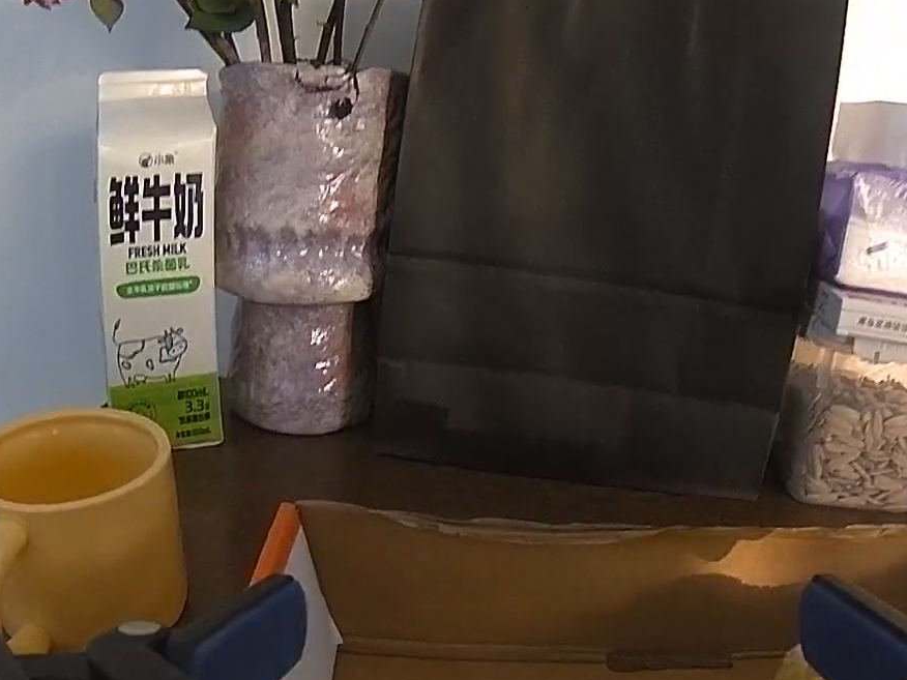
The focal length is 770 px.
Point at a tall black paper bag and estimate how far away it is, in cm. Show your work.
Pixel: (612, 218)
Opposite edges: (395, 189), (816, 248)
Apparent size = √((816 - 395)² + (248 - 189)²) = 425 px
True size ≈ 25.5 cm
Depth = focal length × true size / apparent size = 770 × 25.5 / 425 = 46.2 cm
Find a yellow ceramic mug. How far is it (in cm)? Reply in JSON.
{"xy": [74, 519], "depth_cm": 24.3}
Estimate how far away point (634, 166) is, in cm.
44.0
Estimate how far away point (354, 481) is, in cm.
45.7
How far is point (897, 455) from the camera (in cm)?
47.9
